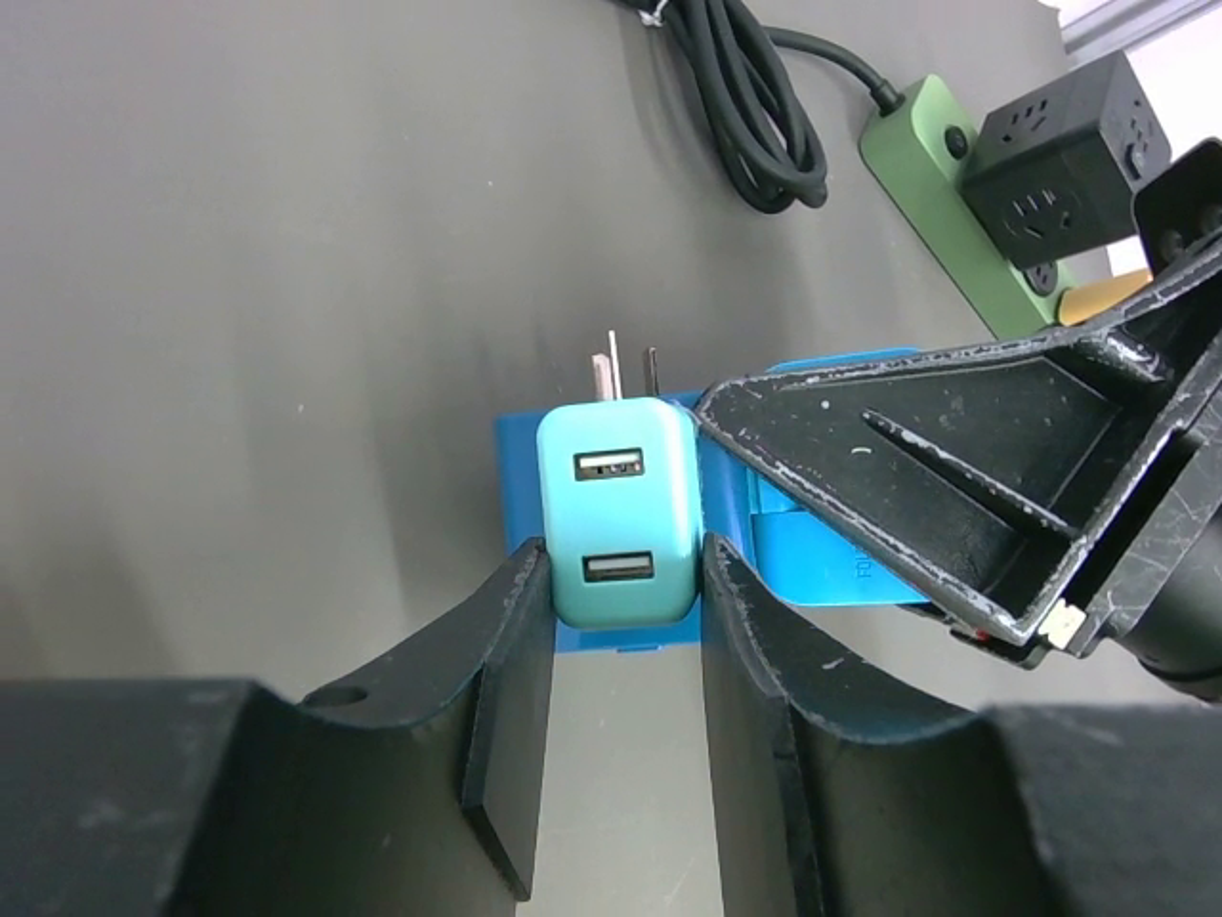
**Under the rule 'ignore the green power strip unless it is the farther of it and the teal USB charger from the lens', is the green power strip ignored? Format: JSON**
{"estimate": "no"}

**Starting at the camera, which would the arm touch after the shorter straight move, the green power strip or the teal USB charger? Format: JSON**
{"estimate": "the teal USB charger"}

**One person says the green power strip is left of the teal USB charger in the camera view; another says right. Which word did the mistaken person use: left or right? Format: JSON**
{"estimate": "left"}

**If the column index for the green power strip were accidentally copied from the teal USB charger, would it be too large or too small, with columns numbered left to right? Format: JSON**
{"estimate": "too small"}

